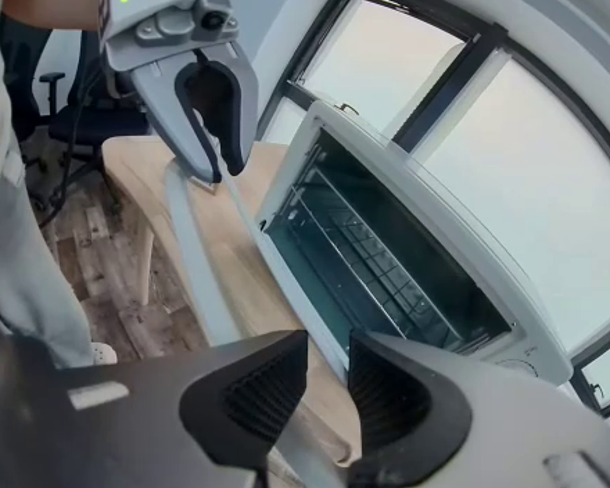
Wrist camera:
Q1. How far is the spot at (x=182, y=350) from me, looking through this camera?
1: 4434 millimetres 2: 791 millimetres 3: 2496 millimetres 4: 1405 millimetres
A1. 2

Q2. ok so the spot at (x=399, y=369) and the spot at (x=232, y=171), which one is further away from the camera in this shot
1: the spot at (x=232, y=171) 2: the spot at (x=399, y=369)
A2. 1

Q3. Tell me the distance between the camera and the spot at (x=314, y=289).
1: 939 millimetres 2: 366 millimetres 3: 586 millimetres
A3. 2

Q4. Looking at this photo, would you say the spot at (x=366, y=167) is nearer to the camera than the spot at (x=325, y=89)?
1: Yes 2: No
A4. 1

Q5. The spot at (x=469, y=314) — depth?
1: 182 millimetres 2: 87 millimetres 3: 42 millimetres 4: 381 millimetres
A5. 1

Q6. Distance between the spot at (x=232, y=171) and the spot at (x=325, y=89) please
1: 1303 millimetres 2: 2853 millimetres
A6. 1

